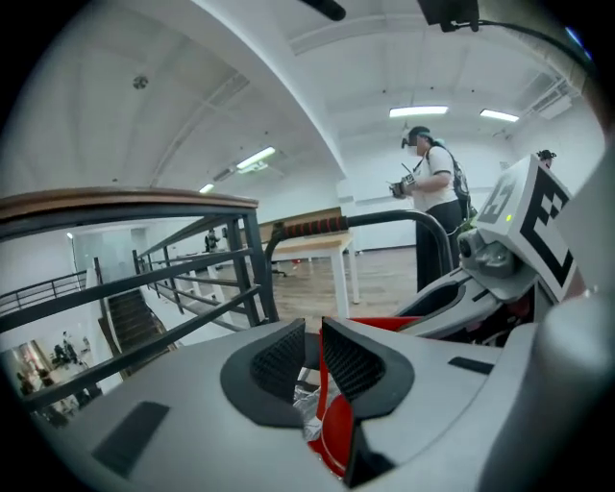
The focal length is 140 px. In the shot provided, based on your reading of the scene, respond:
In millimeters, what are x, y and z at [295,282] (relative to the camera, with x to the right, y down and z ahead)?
(-309, 647, 2497)

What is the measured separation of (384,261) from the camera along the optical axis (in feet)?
9.324

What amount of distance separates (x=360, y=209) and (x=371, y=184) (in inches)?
30.21

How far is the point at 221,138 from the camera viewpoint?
107.79 inches

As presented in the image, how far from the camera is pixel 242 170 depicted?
11.683 feet

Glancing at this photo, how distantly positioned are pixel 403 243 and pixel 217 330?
4404 mm

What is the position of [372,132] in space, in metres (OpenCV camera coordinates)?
(1.536, -2.970, 3.041)

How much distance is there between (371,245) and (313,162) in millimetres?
3101

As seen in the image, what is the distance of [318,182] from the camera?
426.8 cm

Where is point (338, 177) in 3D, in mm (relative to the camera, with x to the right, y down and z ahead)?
(696, -1877, 3691)

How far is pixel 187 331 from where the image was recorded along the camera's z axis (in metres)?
0.344

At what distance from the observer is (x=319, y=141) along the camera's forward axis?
1932 millimetres

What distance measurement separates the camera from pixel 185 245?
14.186ft

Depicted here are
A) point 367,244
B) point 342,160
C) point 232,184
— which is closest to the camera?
point 342,160

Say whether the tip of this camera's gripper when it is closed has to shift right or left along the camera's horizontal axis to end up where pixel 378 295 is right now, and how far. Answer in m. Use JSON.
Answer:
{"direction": "right", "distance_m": 0.745}

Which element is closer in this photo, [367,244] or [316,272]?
[316,272]

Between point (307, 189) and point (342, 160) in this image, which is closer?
point (342, 160)

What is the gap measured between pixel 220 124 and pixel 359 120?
3233mm

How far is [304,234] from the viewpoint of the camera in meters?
0.406

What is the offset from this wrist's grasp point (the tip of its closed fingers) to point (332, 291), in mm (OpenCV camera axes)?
(249, 563, 1800)

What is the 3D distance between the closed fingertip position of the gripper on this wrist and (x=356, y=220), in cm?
29.6

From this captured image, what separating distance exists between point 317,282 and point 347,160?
3547 mm

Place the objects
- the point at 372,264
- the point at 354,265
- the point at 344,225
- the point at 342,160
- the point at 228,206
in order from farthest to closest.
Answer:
the point at 342,160 → the point at 372,264 → the point at 354,265 → the point at 228,206 → the point at 344,225

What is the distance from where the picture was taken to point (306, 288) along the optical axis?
215.5 centimetres

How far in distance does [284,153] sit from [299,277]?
363.9 cm

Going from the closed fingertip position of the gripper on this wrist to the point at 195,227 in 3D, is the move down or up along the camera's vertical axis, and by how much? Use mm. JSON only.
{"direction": "up", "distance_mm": 186}

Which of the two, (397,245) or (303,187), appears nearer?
(397,245)
